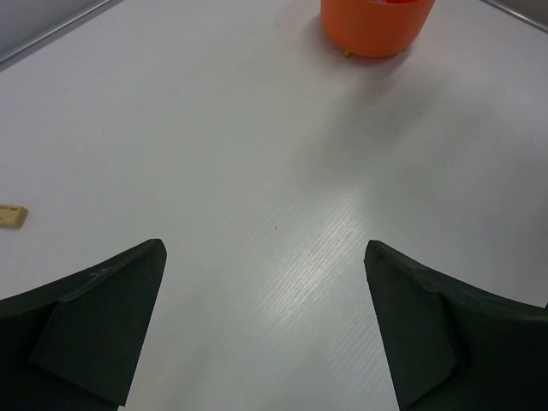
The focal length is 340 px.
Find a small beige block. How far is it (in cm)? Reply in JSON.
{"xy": [12, 214], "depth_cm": 35.4}
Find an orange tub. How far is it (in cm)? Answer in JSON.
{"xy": [368, 27], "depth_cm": 41.7}
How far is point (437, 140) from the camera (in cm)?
41.9
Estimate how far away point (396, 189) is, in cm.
38.9
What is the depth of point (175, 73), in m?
0.455
